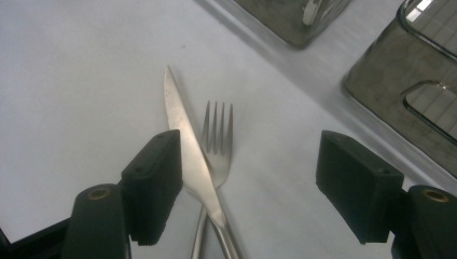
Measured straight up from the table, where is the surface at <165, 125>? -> about 0.0 cm
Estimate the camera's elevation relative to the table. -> about 17.8 cm
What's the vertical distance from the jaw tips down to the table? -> about 6.7 cm
